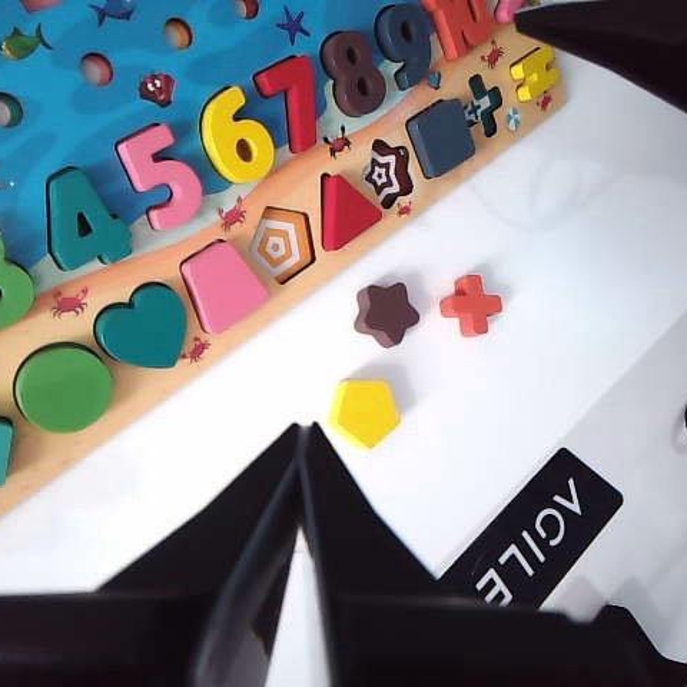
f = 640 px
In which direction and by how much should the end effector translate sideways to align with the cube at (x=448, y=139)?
5.5 cm to the right
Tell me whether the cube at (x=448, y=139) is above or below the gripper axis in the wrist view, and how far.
2.1 cm up
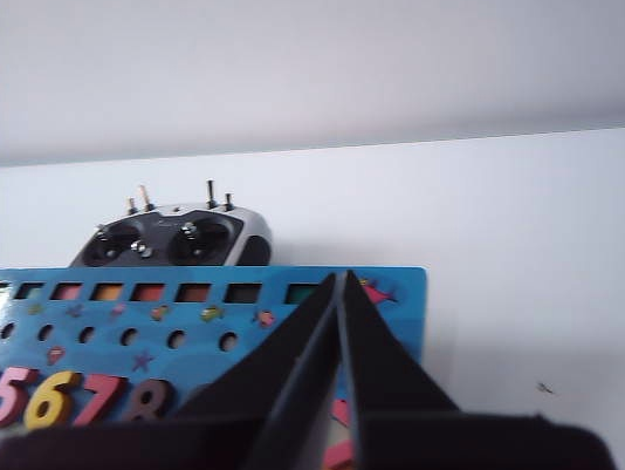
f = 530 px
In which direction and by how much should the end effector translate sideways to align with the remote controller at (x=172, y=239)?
15.2 cm to the left
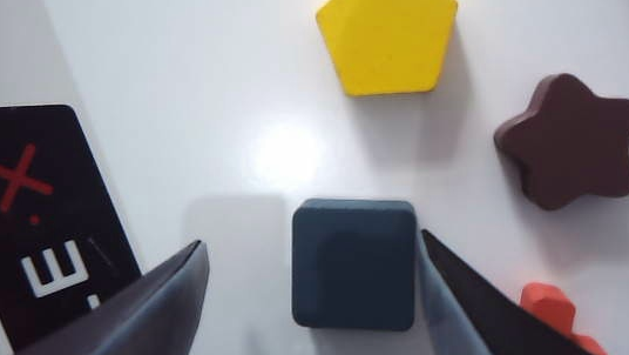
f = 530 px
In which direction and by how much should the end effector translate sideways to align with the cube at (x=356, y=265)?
1.2 cm to the right
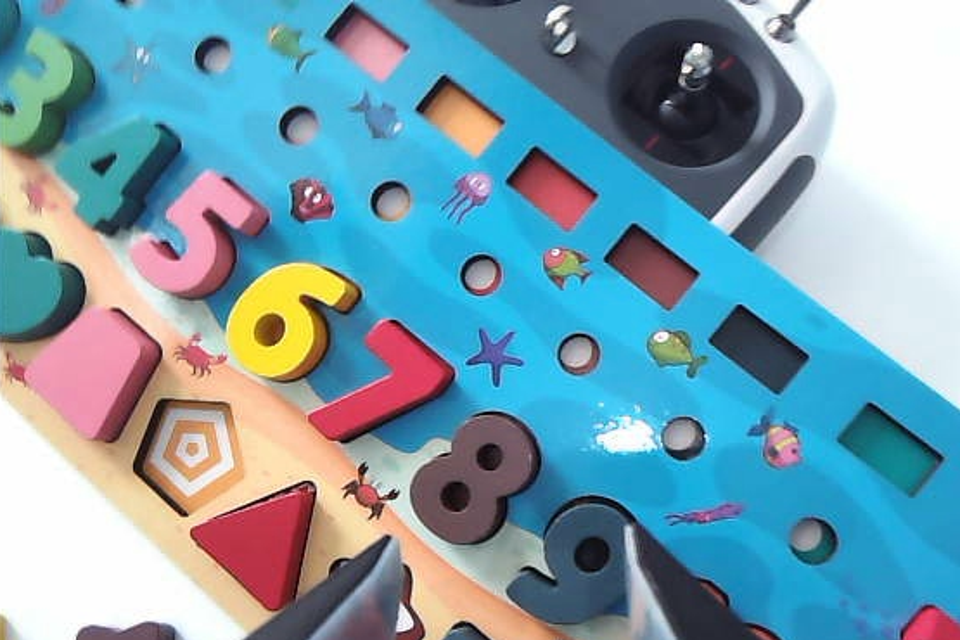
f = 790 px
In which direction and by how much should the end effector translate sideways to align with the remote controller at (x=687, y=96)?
5.1 cm to the right
